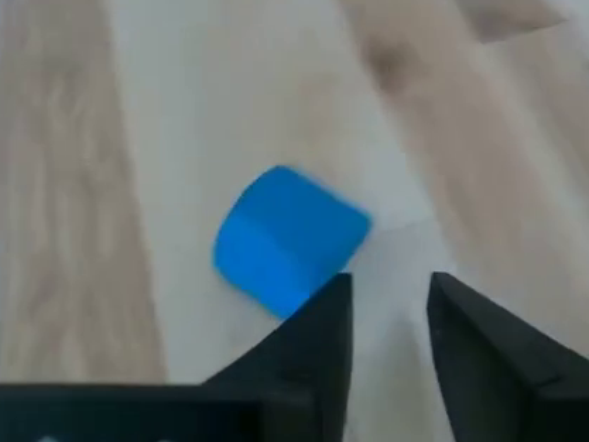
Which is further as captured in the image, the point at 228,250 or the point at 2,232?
the point at 2,232

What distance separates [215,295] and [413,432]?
0.06 m

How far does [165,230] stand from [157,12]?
8.6cm

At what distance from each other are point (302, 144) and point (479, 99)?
0.192ft

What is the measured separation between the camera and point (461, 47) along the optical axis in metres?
0.15

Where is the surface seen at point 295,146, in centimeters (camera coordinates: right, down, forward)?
(0.1, -2.3, 14.3)

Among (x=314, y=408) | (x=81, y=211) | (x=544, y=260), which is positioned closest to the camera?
(x=314, y=408)

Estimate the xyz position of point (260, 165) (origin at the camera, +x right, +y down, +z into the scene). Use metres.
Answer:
(-0.010, -0.017, 0.141)

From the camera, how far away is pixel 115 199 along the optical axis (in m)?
0.14

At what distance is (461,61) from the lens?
14.9 cm

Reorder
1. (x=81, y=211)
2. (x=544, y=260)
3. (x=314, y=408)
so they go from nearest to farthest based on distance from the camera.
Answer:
(x=314, y=408) → (x=544, y=260) → (x=81, y=211)

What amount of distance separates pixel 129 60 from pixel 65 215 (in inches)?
2.28

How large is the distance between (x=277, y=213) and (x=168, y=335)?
0.04 meters

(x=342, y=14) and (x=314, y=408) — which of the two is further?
(x=342, y=14)

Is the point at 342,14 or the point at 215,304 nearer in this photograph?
the point at 215,304

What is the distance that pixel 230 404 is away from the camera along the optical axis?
3.7cm

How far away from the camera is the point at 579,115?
0.445 feet

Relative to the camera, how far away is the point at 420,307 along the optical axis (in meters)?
0.12

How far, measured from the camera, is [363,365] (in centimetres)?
11.6

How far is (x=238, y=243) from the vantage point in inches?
4.73

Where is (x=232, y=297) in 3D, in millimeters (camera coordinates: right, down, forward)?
(-16, 20, 127)

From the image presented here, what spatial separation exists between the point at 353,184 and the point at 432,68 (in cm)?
5.1

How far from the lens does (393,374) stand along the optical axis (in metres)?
0.11
